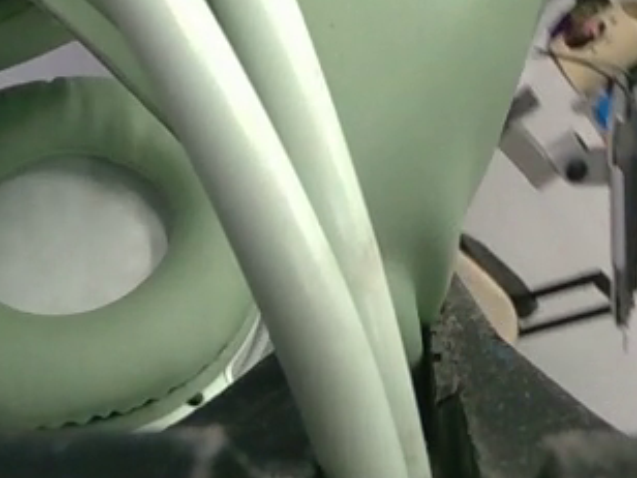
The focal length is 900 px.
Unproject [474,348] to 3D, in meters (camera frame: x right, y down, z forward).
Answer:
(0.018, 0.012, 0.099)

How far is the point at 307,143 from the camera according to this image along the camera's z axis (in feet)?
0.25

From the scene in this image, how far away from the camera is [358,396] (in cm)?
7.2

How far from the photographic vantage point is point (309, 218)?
7.4cm

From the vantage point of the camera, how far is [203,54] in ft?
0.23

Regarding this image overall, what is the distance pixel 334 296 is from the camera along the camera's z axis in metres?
0.07

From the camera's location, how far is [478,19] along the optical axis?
0.351ft

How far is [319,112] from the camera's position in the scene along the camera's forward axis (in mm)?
78

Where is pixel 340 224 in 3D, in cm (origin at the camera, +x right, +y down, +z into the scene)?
(0.2, -0.1, 7.8)

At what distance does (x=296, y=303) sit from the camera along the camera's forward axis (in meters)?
0.07

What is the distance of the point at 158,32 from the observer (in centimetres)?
7.0
